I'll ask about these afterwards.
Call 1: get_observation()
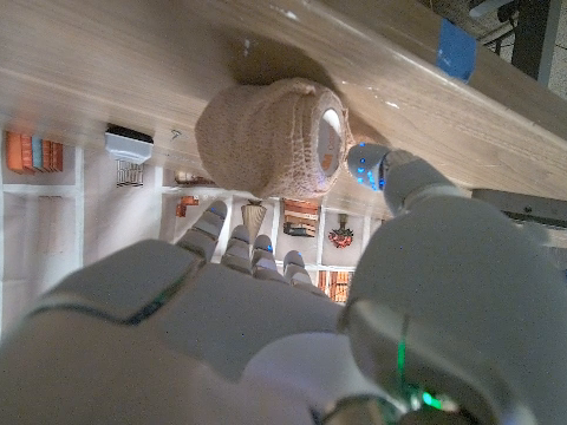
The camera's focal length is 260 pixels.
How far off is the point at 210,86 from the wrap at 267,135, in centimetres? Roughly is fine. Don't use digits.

Eight centimetres.

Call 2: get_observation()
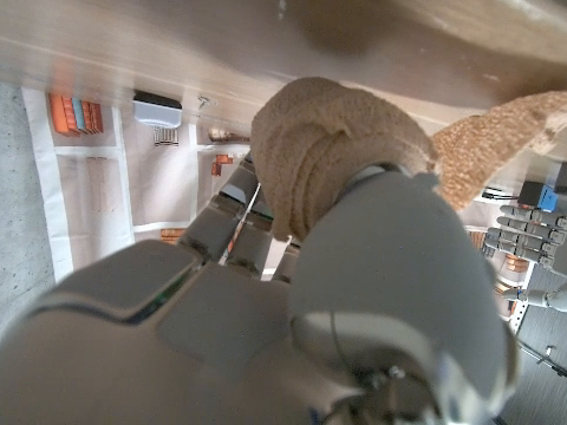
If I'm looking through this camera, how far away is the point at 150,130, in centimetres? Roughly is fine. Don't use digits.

Seventy-three centimetres.

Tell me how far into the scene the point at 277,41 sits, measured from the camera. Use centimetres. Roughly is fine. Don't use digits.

Twelve centimetres.

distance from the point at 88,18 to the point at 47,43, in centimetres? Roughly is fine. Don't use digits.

Ten centimetres.

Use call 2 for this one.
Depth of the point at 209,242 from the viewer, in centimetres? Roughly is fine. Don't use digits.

Eleven centimetres.

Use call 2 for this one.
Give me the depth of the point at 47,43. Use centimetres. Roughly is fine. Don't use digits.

Twenty-one centimetres.

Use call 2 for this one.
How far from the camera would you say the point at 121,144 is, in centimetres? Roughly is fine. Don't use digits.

Seventy-three centimetres.

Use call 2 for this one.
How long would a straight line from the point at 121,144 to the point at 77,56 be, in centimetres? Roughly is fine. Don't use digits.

Fifty-seven centimetres.

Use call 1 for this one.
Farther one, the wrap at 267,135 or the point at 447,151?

The point at 447,151.

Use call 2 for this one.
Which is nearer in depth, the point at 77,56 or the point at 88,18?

The point at 88,18.

